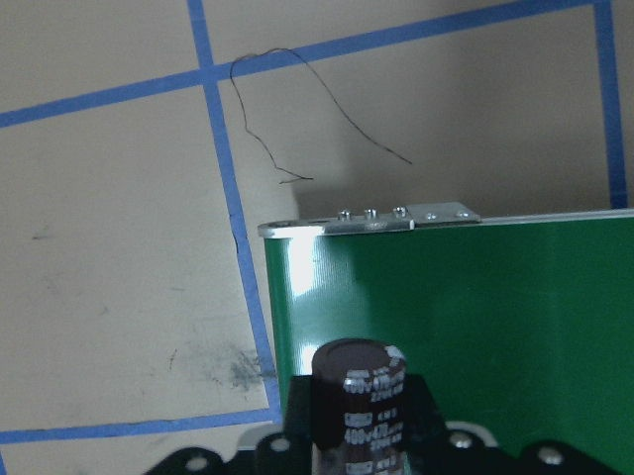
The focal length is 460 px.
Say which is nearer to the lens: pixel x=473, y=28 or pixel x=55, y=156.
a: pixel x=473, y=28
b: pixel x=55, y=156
a
